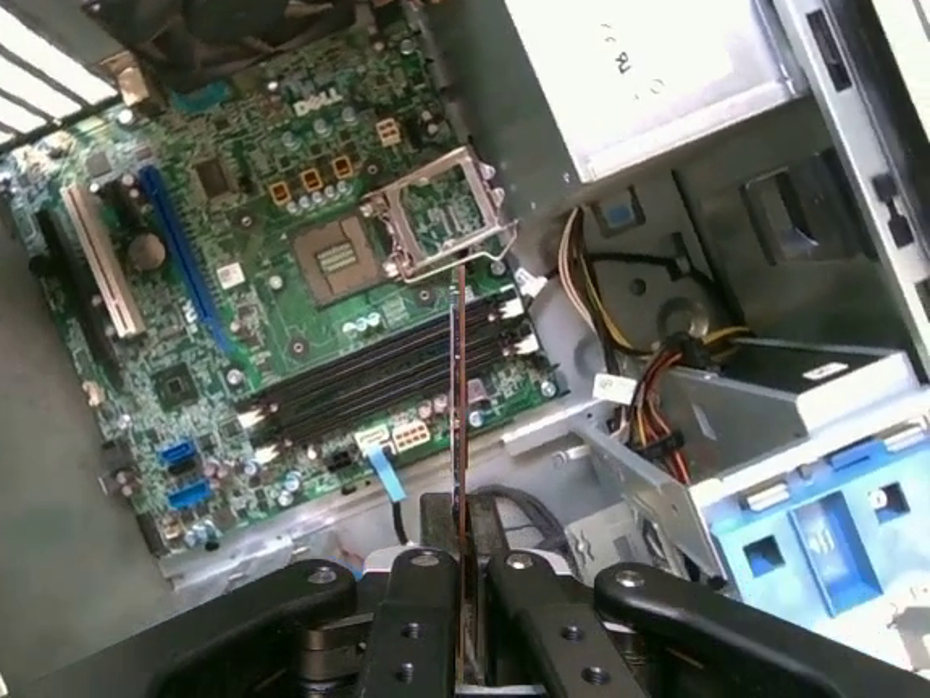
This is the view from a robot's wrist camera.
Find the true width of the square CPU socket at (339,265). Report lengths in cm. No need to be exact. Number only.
4

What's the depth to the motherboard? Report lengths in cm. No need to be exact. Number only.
35

